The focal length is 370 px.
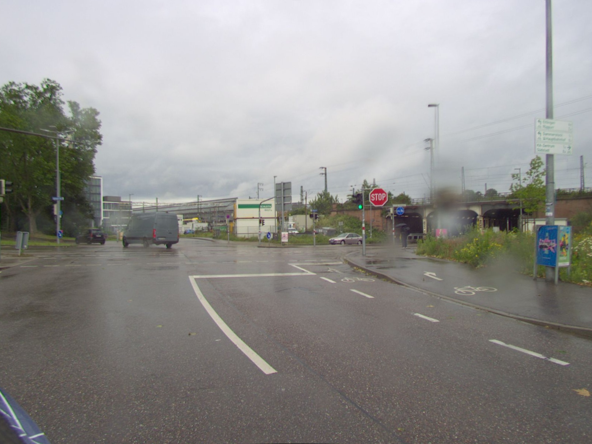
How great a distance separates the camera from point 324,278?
1007 cm

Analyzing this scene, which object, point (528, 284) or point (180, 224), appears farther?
point (180, 224)

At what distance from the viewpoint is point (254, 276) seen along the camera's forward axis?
10.7 metres

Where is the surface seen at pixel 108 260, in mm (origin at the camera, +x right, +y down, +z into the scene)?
(-8089, 1632, 16030)

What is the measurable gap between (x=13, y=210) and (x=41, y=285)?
60.4 metres

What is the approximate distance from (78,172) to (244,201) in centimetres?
2529

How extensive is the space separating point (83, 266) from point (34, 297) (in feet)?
22.5

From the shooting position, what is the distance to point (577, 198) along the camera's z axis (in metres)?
43.0

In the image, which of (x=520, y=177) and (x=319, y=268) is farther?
(x=520, y=177)

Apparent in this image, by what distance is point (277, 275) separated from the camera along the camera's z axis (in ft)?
35.2

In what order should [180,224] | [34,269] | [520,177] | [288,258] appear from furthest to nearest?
[180,224] > [520,177] > [288,258] > [34,269]

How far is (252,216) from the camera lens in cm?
5542

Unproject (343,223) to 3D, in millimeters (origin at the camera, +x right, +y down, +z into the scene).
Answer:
(7968, 200, 61017)

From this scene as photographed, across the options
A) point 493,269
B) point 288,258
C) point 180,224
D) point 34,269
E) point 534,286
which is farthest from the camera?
point 180,224

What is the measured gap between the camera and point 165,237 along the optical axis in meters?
26.0

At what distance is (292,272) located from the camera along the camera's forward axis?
441 inches

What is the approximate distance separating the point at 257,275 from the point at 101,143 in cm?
5464

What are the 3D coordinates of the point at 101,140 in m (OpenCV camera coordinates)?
(-28.53, -11.65, 54.34)

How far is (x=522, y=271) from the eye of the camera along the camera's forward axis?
373 inches

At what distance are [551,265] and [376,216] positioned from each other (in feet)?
168

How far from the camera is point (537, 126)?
794 cm

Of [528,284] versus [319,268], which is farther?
[319,268]

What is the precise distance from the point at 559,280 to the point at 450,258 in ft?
18.3
